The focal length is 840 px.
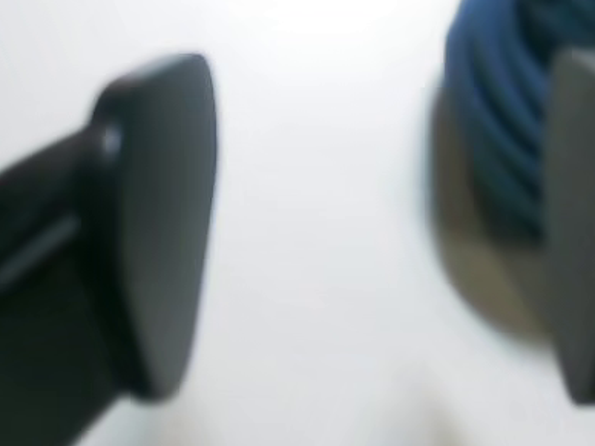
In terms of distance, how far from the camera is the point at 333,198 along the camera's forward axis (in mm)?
190

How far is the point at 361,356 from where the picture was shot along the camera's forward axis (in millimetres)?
186

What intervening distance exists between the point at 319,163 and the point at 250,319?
3.8 centimetres

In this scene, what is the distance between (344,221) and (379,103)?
0.029m

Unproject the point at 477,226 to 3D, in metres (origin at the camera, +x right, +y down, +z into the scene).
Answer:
(0.041, 0.001, 0.187)

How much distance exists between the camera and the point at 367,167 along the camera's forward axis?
19.1 centimetres

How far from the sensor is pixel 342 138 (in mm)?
192

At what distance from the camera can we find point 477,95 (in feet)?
0.498

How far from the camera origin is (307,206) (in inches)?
7.49

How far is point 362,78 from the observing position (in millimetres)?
193

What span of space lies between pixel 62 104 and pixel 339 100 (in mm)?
62

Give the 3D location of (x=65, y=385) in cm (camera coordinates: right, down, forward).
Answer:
(-2.4, 1.7, 9.1)

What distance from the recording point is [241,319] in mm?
187

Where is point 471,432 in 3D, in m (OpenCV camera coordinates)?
(0.039, 0.046, 0.183)

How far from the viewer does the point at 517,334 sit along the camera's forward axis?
0.605 ft
